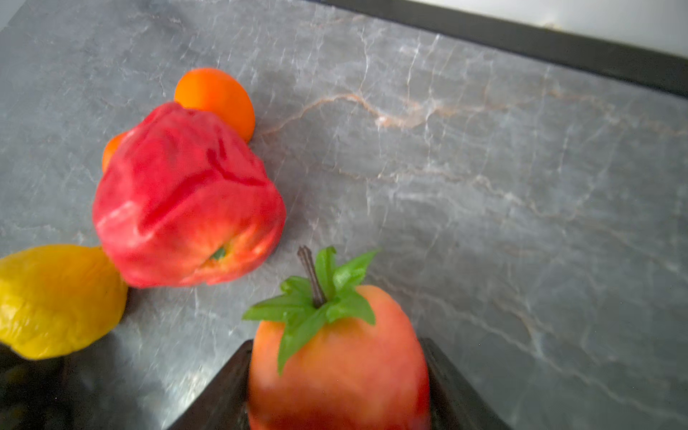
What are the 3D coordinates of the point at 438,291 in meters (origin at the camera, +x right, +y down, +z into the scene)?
(0.045, 0.032, 0.106)

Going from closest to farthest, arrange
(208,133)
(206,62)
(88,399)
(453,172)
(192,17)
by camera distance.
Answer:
(208,133), (453,172), (88,399), (206,62), (192,17)

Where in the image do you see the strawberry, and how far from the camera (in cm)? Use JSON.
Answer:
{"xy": [335, 364], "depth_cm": 6.3}

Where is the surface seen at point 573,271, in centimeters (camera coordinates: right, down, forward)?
(9.4, 2.1, 9.5)

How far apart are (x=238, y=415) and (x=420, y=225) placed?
0.321 ft

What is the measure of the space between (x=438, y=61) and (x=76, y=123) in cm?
31.7

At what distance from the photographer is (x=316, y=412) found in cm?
6.0

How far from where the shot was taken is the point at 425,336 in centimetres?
10.3

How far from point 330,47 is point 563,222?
161mm

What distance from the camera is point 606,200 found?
9.8 centimetres

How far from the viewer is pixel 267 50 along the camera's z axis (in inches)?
7.11

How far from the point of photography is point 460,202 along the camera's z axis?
0.372ft

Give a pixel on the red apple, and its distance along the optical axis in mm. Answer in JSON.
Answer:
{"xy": [186, 201], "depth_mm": 82}

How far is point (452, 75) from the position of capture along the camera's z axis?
0.13 meters

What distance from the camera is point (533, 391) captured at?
89 mm

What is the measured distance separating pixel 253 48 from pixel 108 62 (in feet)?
0.58

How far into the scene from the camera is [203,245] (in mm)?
88

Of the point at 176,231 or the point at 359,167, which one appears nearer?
the point at 176,231

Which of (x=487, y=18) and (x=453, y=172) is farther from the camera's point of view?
(x=487, y=18)
